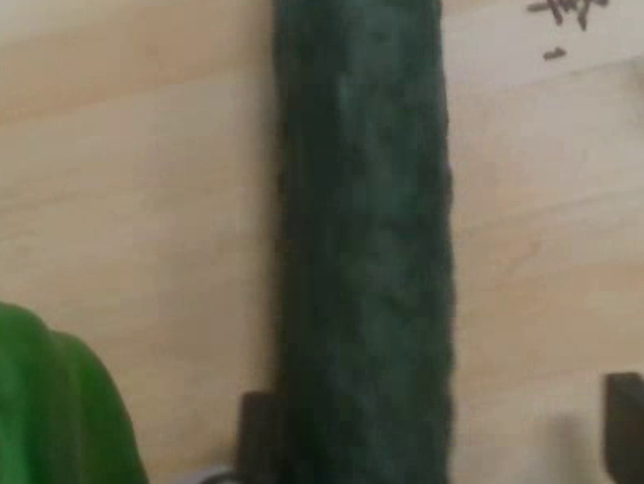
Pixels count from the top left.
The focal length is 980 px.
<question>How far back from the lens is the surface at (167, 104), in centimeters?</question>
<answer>26</answer>
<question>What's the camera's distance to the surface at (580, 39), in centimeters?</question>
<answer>25</answer>
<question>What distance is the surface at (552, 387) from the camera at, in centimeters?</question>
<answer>23</answer>
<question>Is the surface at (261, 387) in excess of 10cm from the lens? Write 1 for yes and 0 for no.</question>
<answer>1</answer>
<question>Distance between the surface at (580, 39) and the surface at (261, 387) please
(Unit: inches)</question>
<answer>5</answer>
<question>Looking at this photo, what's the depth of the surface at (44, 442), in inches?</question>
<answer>7</answer>
